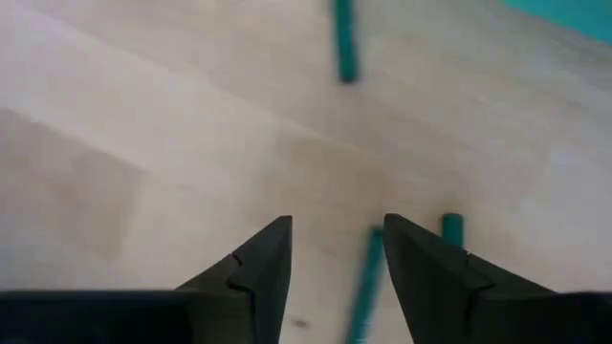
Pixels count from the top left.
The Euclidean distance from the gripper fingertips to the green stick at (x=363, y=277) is 31 mm.
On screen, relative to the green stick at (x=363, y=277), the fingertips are higher.
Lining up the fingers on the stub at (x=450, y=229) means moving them 45 mm to the right and 6 mm down.
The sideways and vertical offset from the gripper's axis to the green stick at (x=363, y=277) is 12 mm to the right and 28 mm down.
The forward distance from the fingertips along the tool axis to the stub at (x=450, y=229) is 8 mm.
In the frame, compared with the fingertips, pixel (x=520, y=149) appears higher.
